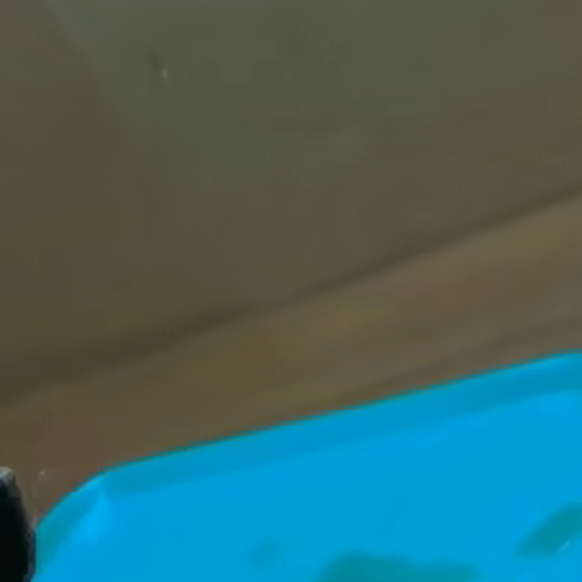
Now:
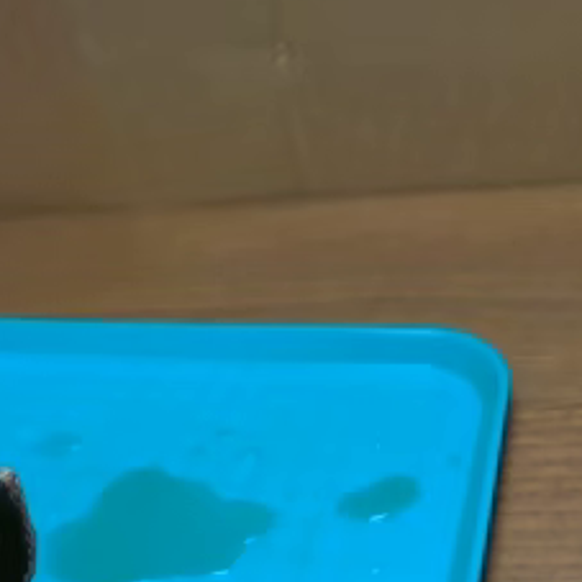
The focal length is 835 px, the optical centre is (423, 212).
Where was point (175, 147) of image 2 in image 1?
[283, 244]
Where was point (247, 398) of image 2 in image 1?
[414, 466]
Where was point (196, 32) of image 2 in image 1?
[268, 139]
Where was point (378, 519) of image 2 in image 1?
[560, 551]
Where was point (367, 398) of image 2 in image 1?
[520, 437]
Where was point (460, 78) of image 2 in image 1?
[516, 103]
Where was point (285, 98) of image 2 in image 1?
[365, 172]
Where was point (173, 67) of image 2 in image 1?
[259, 176]
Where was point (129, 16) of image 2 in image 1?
[207, 145]
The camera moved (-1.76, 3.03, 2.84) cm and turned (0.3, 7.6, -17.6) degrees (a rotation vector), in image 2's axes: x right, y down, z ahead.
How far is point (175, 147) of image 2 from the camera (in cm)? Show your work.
Match in image 1: (283, 244)
Lens distortion: small
Corrected for the turn = (283, 244) rotated by (-0.3, -7.6, 17.6) degrees = (164, 187)
Parallax in y = 187 - 147 = 40 px
Pixels from centre = 187 - 212 = -25 px
Depth = (focal length * move down - pixels from centre * move ahead) / parallax = (835 * 3.03 - (-25) * 2.84) / 40 = (2530.05 - (-71)) / 40 = 2601.05 / 40 = 65.0 cm
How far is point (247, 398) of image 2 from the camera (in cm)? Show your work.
Match in image 1: (414, 466)
Lens distortion: small
Corrected for the turn = (414, 466) rotated by (-0.3, -7.6, 17.6) degrees = (225, 443)
Parallax in y = 443 - 398 = 45 px
Pixels from centre = 443 - 212 = 231 px
Depth = (focal length * move down - pixels from centre * move ahead) / parallax = (835 * 3.03 - 231 * 2.84) / 45 = (2530.05 - 656.04) / 45 = 1874.01 / 45 = 41.6 cm
